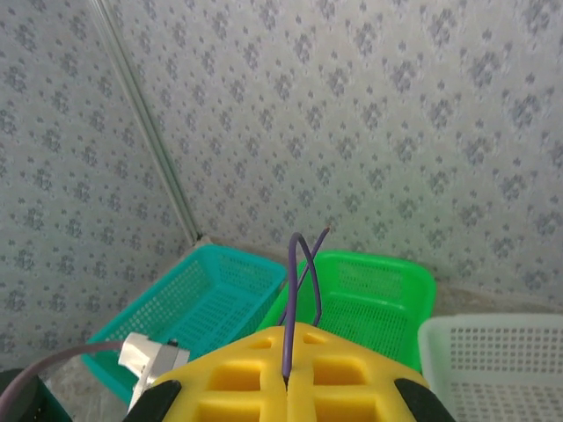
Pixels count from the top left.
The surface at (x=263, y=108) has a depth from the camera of 73.1 centimeters.
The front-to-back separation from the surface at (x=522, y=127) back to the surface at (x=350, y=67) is 7.8 centimeters.
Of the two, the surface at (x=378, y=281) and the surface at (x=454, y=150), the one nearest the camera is the surface at (x=454, y=150).
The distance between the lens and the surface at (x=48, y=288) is 76.4 centimeters.
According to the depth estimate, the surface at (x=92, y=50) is 78.9 centimeters from the camera.
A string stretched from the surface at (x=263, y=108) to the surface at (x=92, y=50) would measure 43.2 centimeters.
